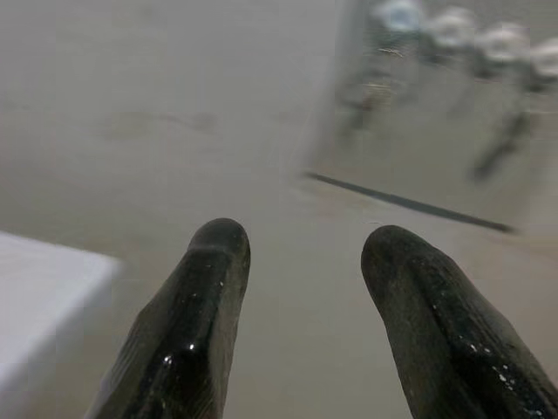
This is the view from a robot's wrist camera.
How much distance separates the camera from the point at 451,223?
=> 47.3 centimetres
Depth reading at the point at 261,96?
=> 43.8 centimetres
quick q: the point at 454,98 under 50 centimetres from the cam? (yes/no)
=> Yes
